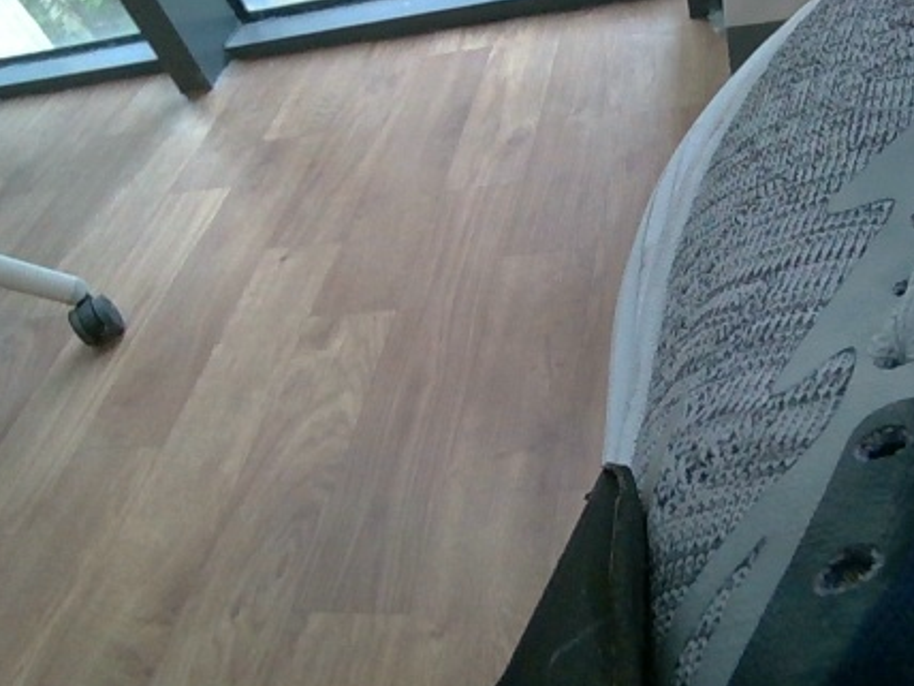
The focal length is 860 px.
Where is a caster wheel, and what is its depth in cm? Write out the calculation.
Pixel: (97, 319)
Edge pixels: (79, 303), (116, 341)
Span in pixels = sqrt((116 - 79)**2 + (341 - 303)**2) = 53 px
Real span ~ 6.2 cm
Distance = focal length * real span / span in pixels = 860 * 6.2 / 53 = 100.6 cm
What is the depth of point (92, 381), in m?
0.98
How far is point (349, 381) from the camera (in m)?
0.86
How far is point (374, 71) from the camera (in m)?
1.36
